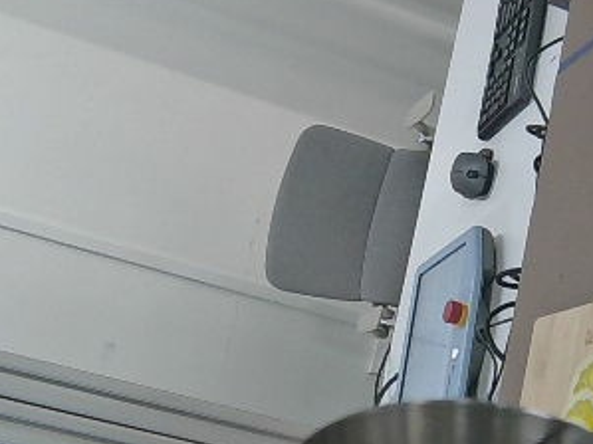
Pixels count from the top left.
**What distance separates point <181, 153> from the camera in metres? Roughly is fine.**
~2.7 m

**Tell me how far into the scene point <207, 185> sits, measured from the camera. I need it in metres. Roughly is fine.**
~2.7 m

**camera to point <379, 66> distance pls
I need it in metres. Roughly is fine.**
~2.9 m

